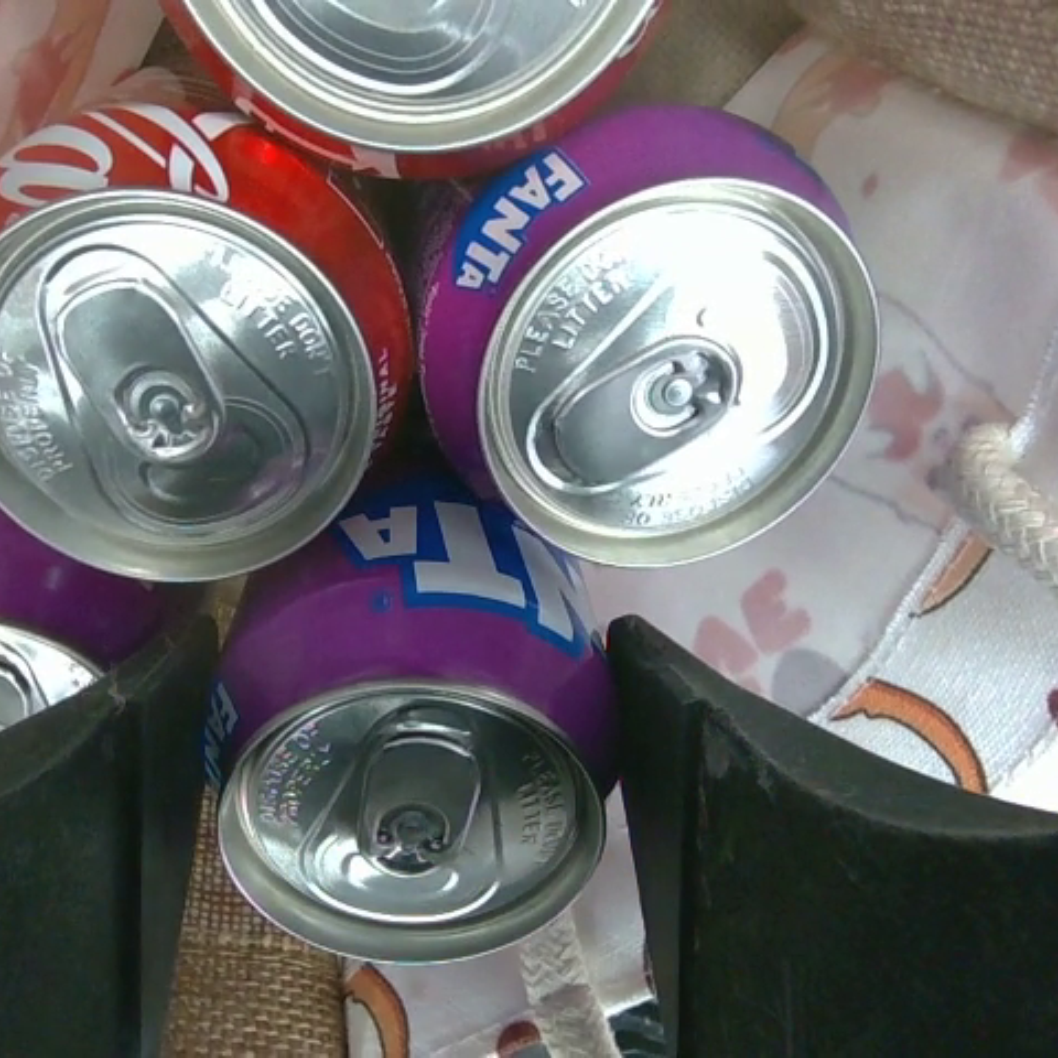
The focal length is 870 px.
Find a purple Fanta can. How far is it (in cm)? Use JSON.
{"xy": [415, 721], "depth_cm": 11.1}
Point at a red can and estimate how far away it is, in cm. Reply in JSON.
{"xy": [391, 89], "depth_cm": 9.3}
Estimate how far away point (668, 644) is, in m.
0.13
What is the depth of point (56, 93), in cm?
15.1
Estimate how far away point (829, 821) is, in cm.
6.7
